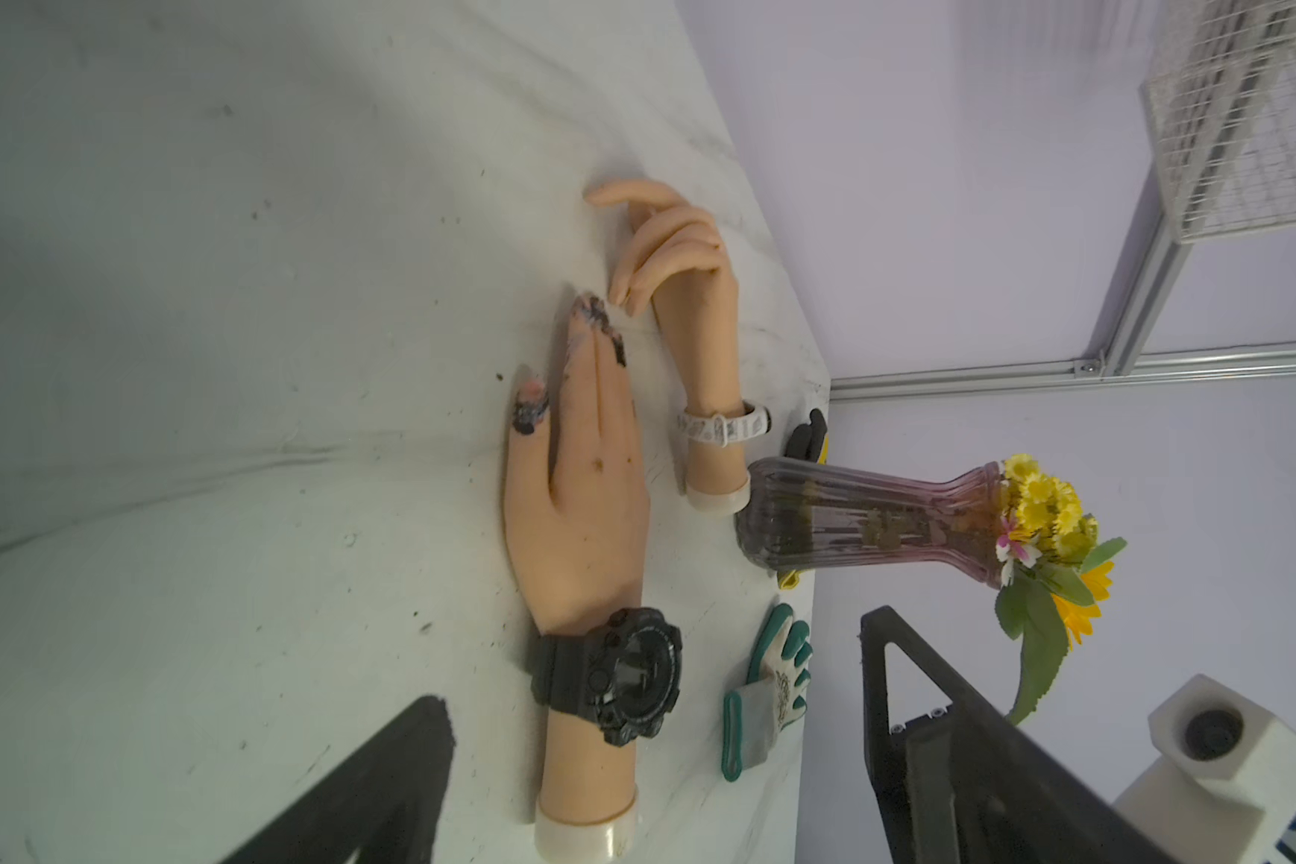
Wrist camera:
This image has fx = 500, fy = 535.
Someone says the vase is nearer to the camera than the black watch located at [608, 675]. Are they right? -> no
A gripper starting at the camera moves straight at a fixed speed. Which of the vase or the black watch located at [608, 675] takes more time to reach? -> the vase
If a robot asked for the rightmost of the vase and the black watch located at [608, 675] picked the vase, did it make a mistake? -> no
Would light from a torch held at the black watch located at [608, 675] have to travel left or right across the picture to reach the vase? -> right
